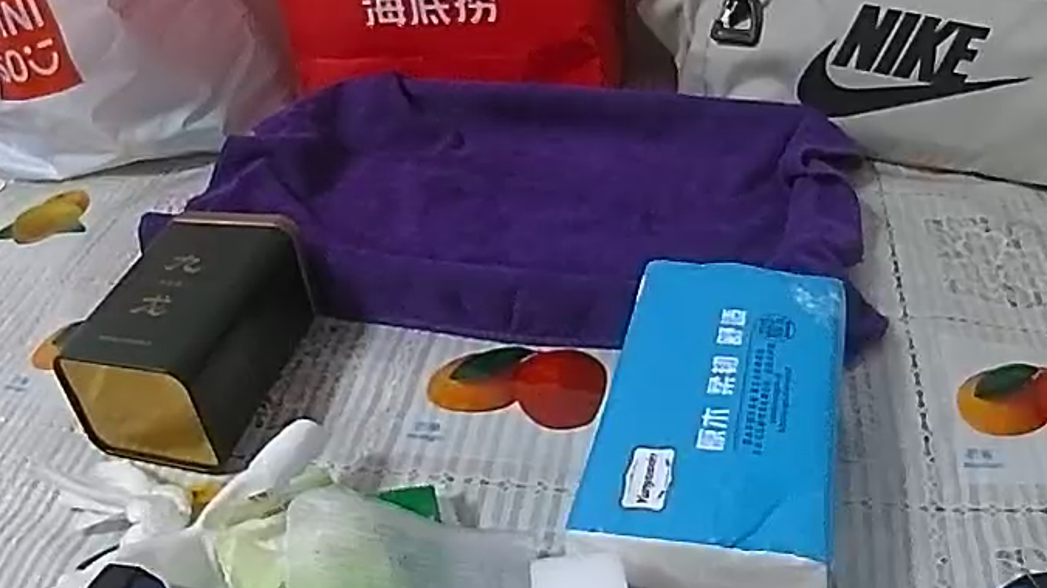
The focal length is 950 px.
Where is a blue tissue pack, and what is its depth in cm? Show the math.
Position in the image: (713, 461)
Edges: (591, 445), (834, 461)
Size in the image = √((834 - 591)² + (461 - 445)²) = 244 px
Actual size ≈ 8.6 cm
Depth = focal length · actual size / size in the image = 950 · 8.6 / 244 = 33.5 cm
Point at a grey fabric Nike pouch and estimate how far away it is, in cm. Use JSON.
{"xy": [970, 20], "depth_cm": 53.4}
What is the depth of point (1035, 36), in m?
0.53
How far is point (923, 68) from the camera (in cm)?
54.9
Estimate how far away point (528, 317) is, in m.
0.46
